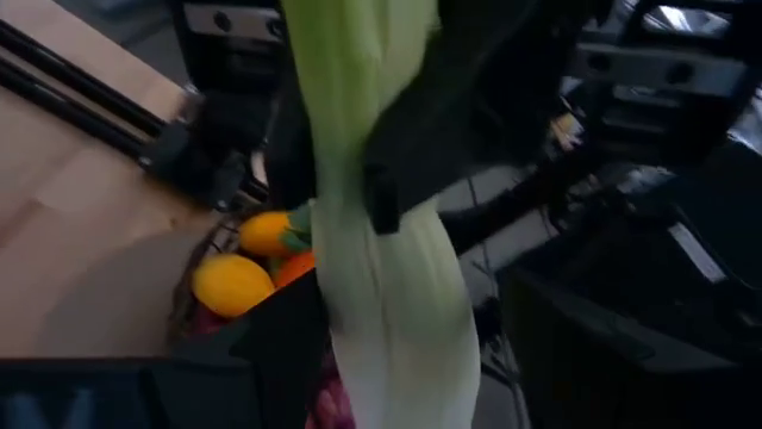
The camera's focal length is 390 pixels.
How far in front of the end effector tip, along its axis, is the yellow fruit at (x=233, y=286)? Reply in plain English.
21.3 cm along the approach axis.

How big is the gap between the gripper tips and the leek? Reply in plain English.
2.0 cm.

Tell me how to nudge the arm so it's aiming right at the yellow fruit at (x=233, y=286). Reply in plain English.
Roughly 14.8 cm left and 12.4 cm down.

